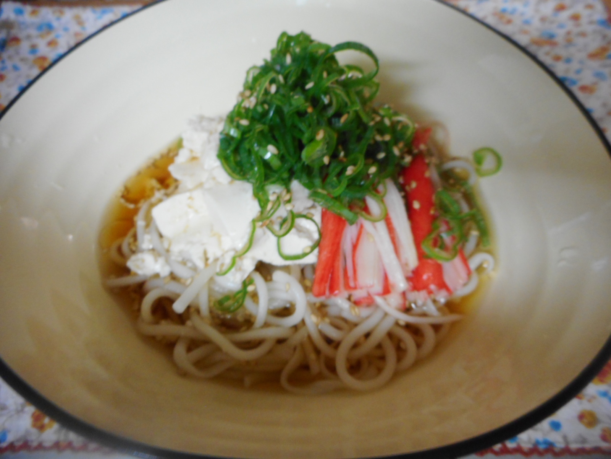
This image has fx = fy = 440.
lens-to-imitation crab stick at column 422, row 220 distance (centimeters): 15.0
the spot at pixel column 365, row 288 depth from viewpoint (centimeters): 14.7
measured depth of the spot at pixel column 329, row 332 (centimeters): 14.8
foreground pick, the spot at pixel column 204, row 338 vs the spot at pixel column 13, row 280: spot at pixel column 13, row 280
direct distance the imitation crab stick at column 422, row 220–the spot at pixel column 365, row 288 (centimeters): 3.1
